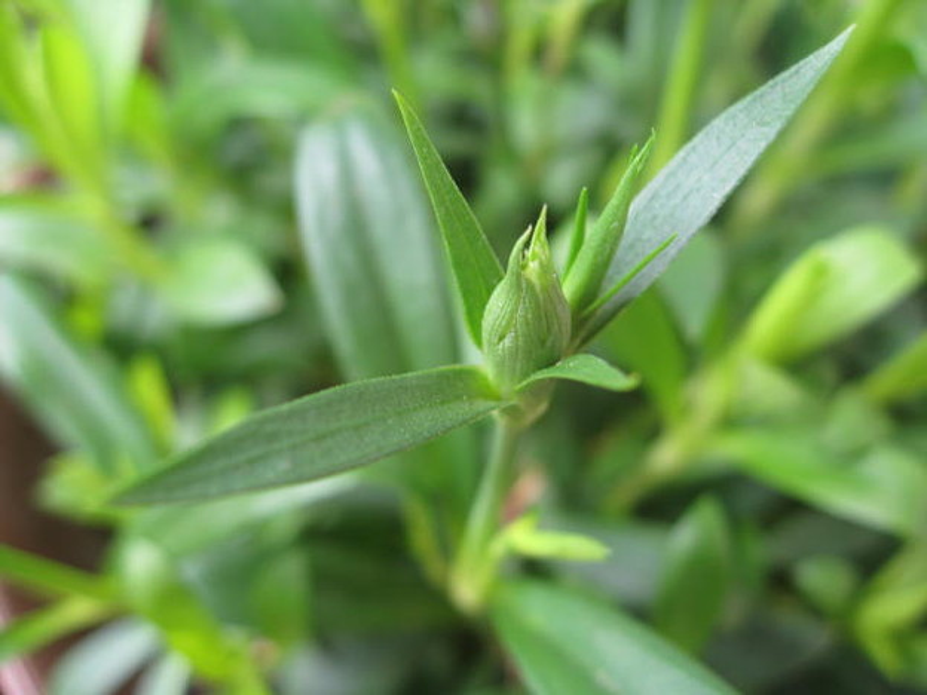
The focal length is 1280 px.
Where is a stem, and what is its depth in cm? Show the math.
Location: (485, 521)
Edge pixels: (464, 609), (508, 422)
Size in the image = sqrt((508 - 464)^2 + (609 - 422)^2) = 192 px
Actual size ≈ 2.4 cm
Depth = focal length * actual size / size in the image = 1280 * 2.4 / 192 = 16.0 cm
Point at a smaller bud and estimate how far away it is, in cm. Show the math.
Location: (526, 314)
Edge pixels: (513, 392), (544, 210)
Size in the image = sqrt((544 - 513)^2 + (392 - 210)^2) = 185 px
Actual size ≈ 1.6 cm
Depth = focal length * actual size / size in the image = 1280 * 1.6 / 185 = 11.1 cm
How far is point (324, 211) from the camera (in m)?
0.176
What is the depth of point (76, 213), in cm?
21.0
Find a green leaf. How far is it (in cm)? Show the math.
Location: (324, 435)
Edge pixels: (119, 498), (488, 385)
Size in the image = sqrt((488 - 119)^2 + (498 - 385)^2) = 386 px
Actual size ≈ 3.5 cm
Depth = focal length * actual size / size in the image = 1280 * 3.5 / 386 = 11.6 cm
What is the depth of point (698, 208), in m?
0.116
